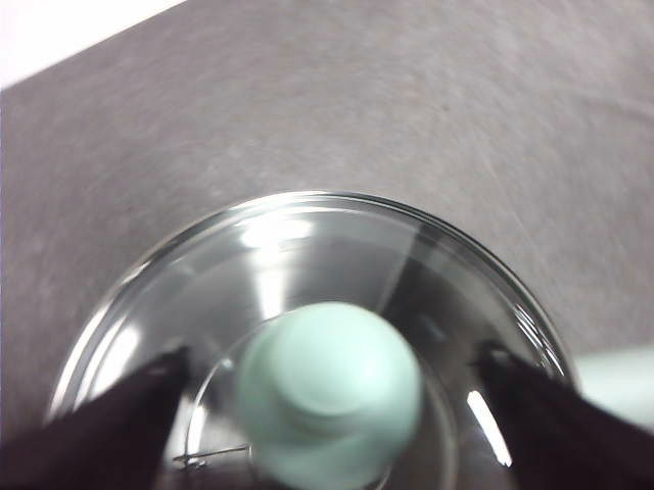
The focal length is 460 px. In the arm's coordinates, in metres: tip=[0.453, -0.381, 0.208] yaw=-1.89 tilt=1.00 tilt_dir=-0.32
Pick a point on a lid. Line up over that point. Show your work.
Lid: at (271, 255)
Spot straight below the gripper: (338, 356)
Gap right in the image ~ -0.025 m
Gap up in the image ~ 0.052 m
Image right, in the arm's axes = (cos(yaw), sin(yaw)) = (cos(-1.89), sin(-1.89)) = (-0.314, -0.949)
Image up, in the arm's axes = (-sin(yaw), cos(yaw)) = (0.949, -0.314)
Move = gap right * image right + gap up * image up = -0.025 * (-0.314, -0.949) + 0.052 * (0.949, -0.314) = (0.057, 0.007) m
Goal = tip + move = (0.453, -0.381) + (0.057, 0.007) = (0.510, -0.374) m
Length of the move = sqrt(0.057**2 + 0.007**2) = 0.057 m
Lined up already (within 0.02 m)? 0.057 >= 0.02, so no
